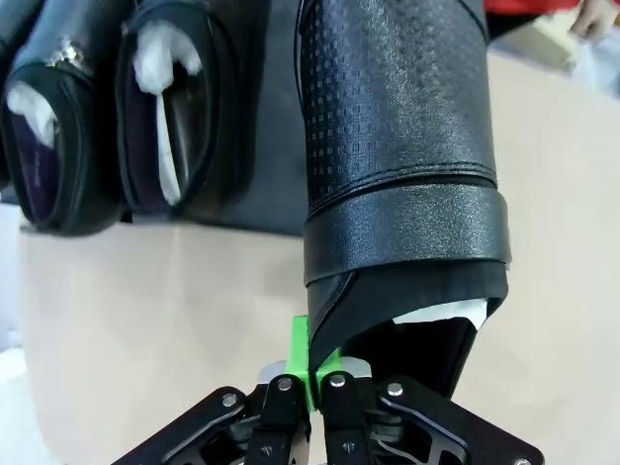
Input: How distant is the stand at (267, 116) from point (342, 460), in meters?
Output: approximately 0.235 meters
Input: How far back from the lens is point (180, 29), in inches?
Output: approximately 6.4 inches
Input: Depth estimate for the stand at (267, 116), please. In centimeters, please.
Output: approximately 25.6 centimeters
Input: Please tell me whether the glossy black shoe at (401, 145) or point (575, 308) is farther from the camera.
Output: point (575, 308)
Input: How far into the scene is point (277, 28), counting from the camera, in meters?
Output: approximately 0.234 meters
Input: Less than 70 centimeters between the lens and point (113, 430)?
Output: yes
